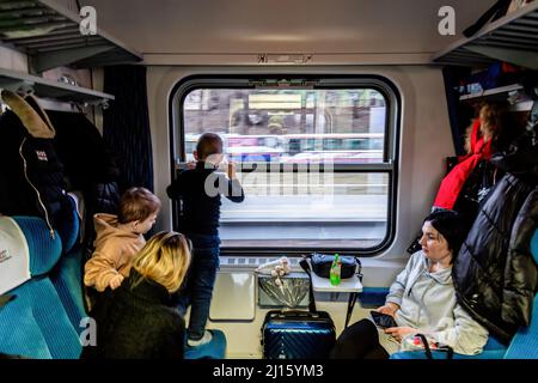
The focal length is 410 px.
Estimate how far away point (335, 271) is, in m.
2.496
